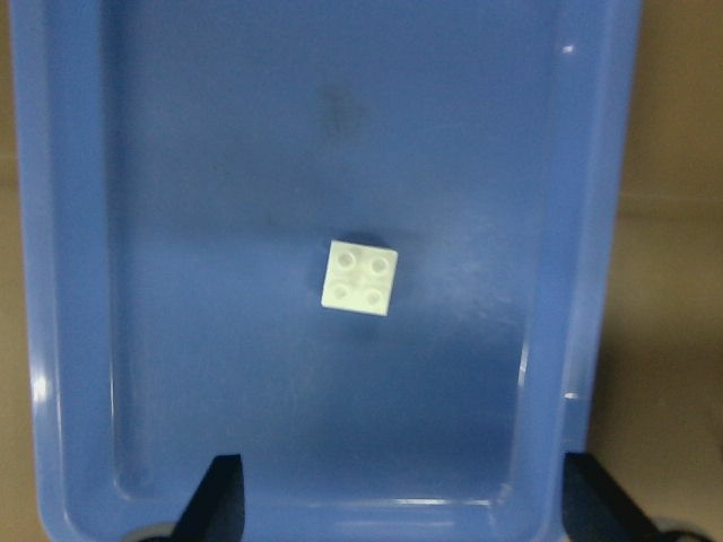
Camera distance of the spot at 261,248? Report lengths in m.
Approximately 0.257 meters
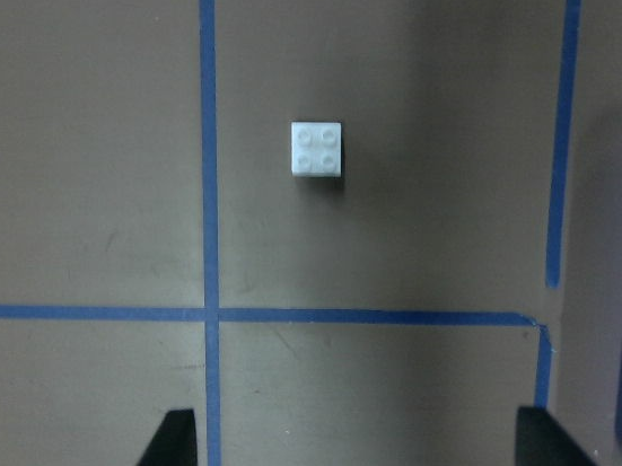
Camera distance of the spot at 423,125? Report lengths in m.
Approximately 0.358 meters
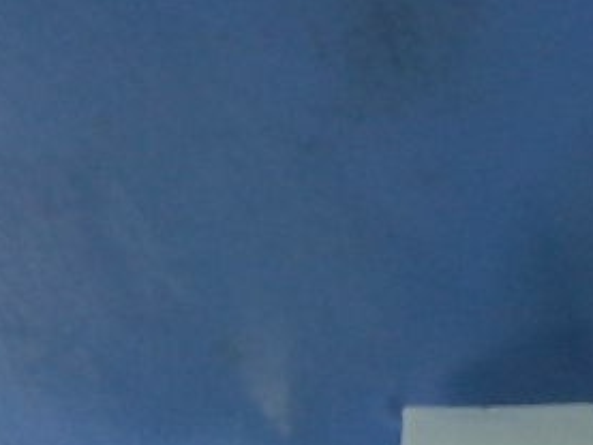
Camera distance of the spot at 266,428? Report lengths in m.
Approximately 0.178 meters
